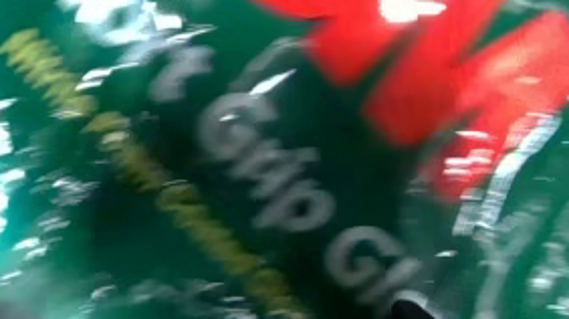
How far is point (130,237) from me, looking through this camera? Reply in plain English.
Looking through the camera, point (130,237) is about 8.6 centimeters away.
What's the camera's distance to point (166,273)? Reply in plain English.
Point (166,273) sits 8.7 centimeters from the camera.
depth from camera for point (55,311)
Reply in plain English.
Looking through the camera, point (55,311) is about 8.6 centimeters away.
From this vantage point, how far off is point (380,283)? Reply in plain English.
Point (380,283) lies at roughly 9.2 centimeters from the camera.
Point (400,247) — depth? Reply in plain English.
Along the camera's viewing axis, point (400,247) is 9.2 centimeters out.
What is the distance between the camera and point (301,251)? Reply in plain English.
Relative to the camera, point (301,251) sits at a depth of 8.9 centimeters.
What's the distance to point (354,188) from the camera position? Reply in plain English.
The distance from the camera to point (354,188) comes out to 9.0 centimeters.
